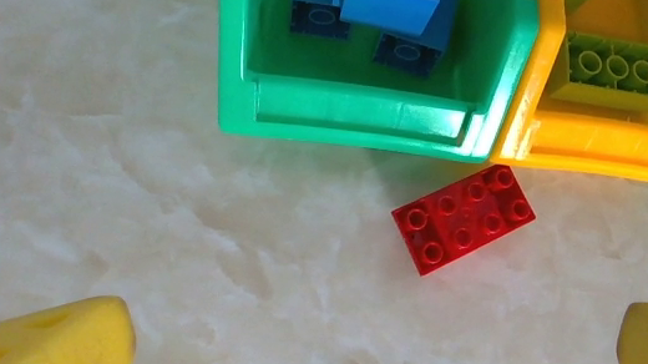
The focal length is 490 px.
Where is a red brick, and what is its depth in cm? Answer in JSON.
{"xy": [467, 216], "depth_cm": 22.6}
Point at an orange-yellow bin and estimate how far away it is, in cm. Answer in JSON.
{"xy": [629, 156], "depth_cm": 23.2}
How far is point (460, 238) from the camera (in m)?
0.22
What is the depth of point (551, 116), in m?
0.22
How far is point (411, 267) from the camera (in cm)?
23.3
